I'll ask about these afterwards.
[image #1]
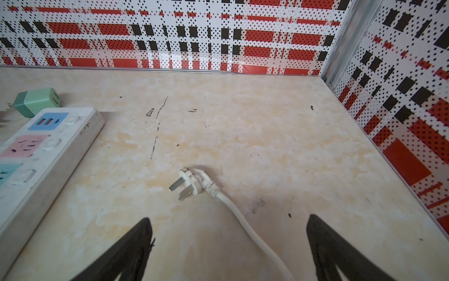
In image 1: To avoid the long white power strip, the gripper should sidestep right.
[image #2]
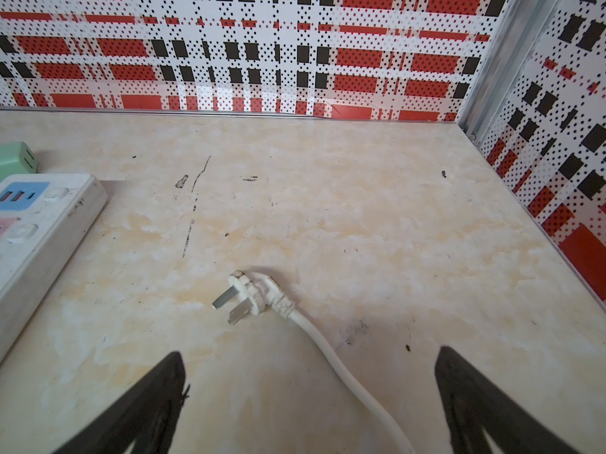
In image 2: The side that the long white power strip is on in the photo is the left.
